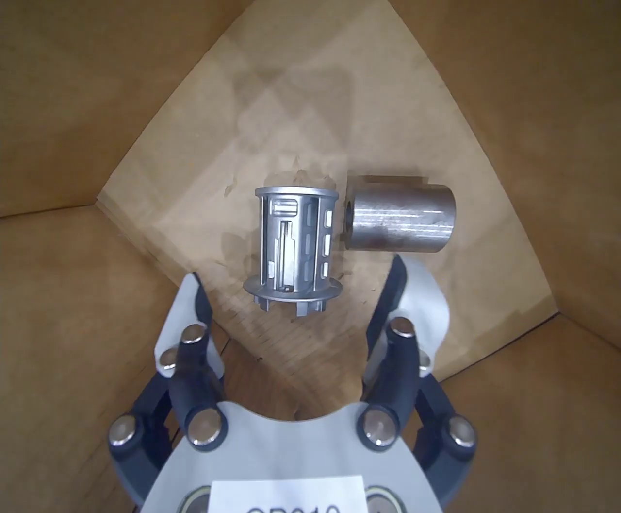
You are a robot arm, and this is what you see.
Q1. How much distance separates the camera from the point at (229, 46)? Round it.
A1. 12 cm

Q2. the depth at the plain steel cylinder @ (401, 212)? Round it.
A2. 12 cm

Q3. distance the point at (229, 46) and the plain steel cylinder @ (401, 212)
Round it.
A3. 13 cm

Q4. Please give distance of the point at (243, 351) from the flange @ (296, 247). Round it.
A4. 13 cm

